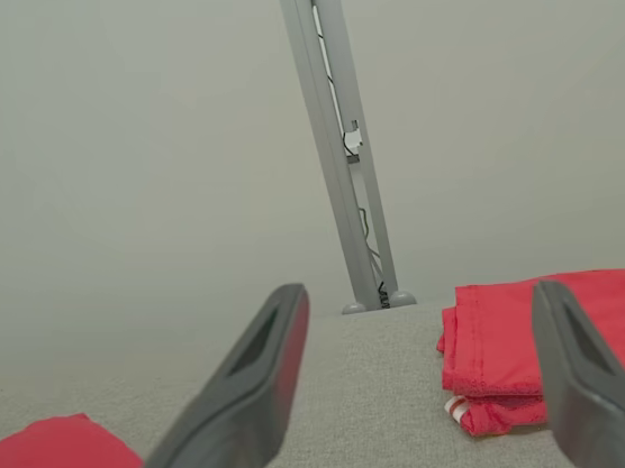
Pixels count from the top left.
Question: Give me the range from the camera to the point at (606, 110). I need it in centimetres. Leave out the unit.
Answer: 68.9

Question: The point at (257, 276) is how far from the camera (centimetres)? Leave out the unit.
Answer: 85.2

Question: Is the separation between the point at (465, 140) and the camera under 56 centimetres? (yes/no)
Answer: no

